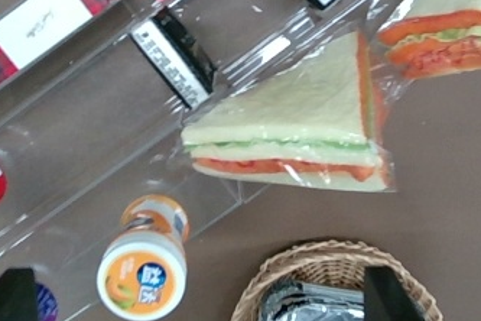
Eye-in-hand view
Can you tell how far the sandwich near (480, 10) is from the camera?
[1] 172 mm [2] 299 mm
2
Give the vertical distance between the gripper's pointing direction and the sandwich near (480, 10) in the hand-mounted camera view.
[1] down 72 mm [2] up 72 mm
2
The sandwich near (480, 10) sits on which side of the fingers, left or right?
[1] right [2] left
1
